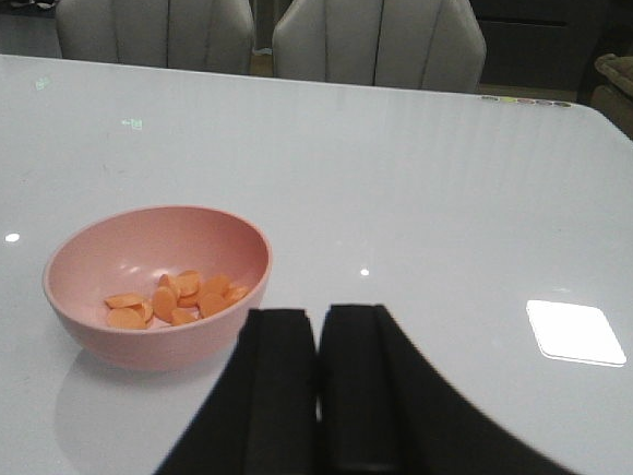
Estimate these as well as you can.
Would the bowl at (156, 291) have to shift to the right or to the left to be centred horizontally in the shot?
right
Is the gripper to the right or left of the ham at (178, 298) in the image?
right
